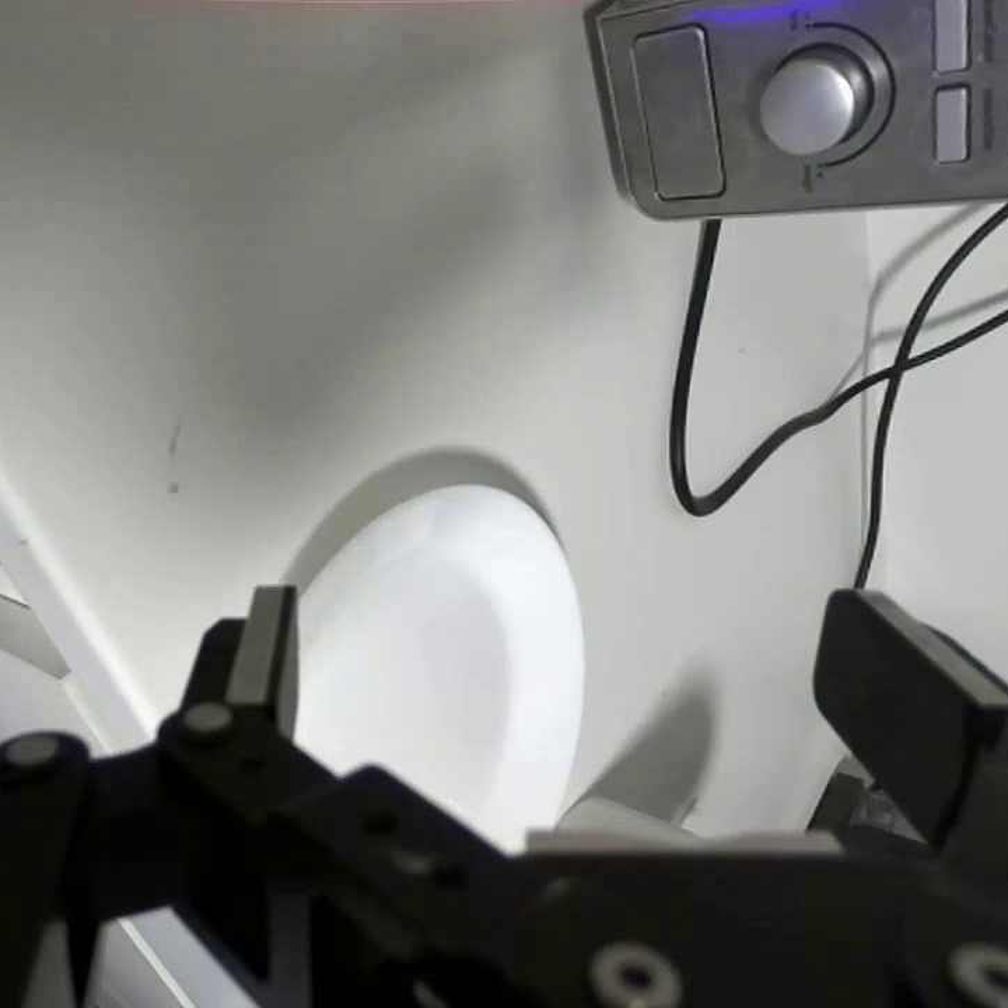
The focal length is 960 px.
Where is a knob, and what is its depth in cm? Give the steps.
Position in the image: (818, 88)
Edges: (782, 66), (850, 135)
Span in pixels = √((850 - 782)² + (135 - 66)²) = 97 px
True span ≈ 3.1 cm
Depth = focal length · true span / span in pixels = 960 · 3.1 / 97 = 30.7 cm
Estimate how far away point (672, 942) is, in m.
0.074
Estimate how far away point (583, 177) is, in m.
0.374
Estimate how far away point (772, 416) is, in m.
0.548
